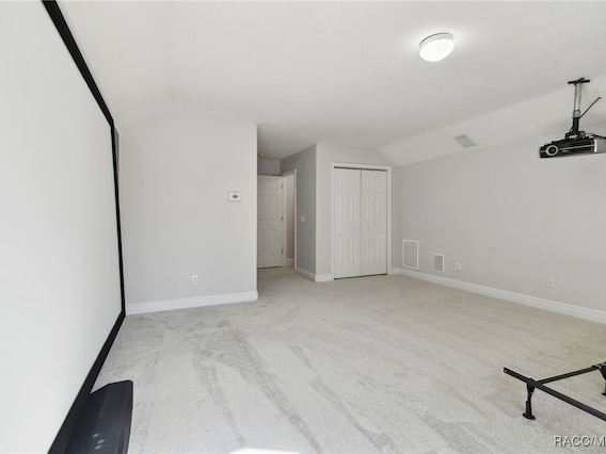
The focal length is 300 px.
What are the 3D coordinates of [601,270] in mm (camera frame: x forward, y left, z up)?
(3584, -3378, -491)

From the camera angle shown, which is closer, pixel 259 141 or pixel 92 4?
pixel 92 4

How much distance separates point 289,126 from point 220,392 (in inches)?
138

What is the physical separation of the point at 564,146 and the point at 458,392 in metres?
2.80

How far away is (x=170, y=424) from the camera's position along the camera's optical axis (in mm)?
1722

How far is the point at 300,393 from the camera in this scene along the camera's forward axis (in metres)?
2.04

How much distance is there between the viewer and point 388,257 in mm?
6268

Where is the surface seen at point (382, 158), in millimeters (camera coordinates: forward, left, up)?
(6152, -1581, 1381)

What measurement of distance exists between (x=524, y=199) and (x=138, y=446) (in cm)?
496

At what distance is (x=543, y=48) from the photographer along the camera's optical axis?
2438 mm

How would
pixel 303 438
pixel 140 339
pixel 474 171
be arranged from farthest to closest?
pixel 474 171, pixel 140 339, pixel 303 438

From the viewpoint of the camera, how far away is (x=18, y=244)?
3.74ft

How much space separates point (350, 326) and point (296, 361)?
3.33 ft

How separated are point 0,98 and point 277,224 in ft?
20.5

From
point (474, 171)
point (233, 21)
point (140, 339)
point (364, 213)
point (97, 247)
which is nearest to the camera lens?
point (233, 21)

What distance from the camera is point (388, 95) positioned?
335 cm

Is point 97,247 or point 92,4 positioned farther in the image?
point 97,247

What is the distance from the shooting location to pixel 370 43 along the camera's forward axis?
2304mm

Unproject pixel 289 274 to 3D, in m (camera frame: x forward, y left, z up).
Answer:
(6.25, 0.29, -0.98)

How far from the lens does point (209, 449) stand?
1.54 metres

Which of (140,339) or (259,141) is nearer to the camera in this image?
(140,339)

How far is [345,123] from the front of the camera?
4.31m

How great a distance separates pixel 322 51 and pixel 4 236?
2.31m
